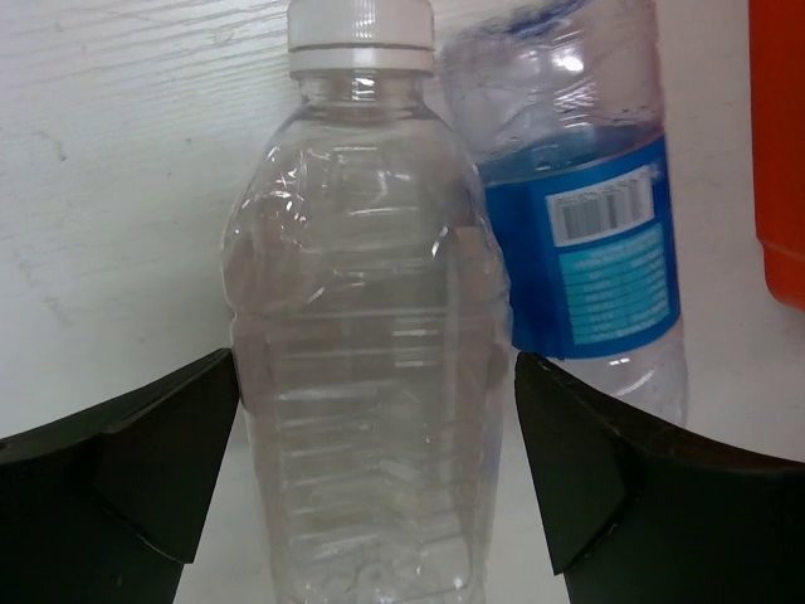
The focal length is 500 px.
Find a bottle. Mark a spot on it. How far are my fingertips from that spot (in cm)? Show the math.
Where the fingertips would meet: pixel (375, 362), depth ≈ 14.9 cm
Bottle: pixel (596, 298), depth ≈ 15.5 cm
Forward = object depth - fingertip depth = 15.5 - 14.9 = 0.6 cm
Right of the fingertips ≈ 7.0 cm
Down from the fingertips ≈ -1.9 cm
Straight-line distance = √(forward² + right² + down²) = √(0.6² + 7.0² + (-1.9)²) = 7.3 cm
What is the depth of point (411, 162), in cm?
16.1
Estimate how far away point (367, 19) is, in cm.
14.3
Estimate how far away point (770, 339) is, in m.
0.245
